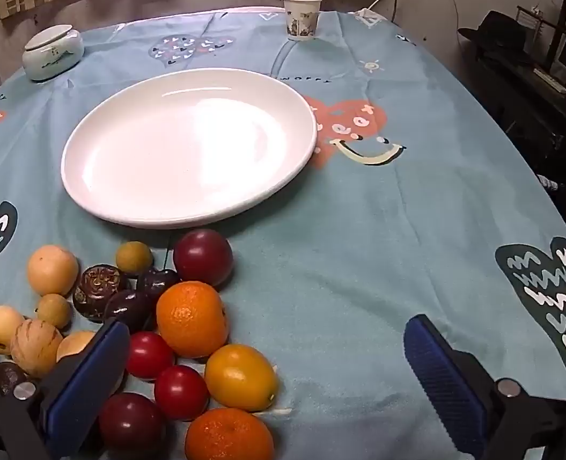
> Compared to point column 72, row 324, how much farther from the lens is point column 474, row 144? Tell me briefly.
Estimated 14.0 cm.
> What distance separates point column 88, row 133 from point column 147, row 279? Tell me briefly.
Estimated: 21.3 cm.
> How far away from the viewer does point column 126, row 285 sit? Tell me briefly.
Somewhere near 21.2 cm.
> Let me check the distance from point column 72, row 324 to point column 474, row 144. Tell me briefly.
About 44.1 cm.
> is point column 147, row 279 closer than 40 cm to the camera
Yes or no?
Yes.
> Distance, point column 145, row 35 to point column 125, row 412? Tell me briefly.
~70.8 cm
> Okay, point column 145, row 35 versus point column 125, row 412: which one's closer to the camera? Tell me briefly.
Going with point column 125, row 412.
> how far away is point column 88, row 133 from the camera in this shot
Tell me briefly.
Roughly 30.6 cm from the viewpoint.
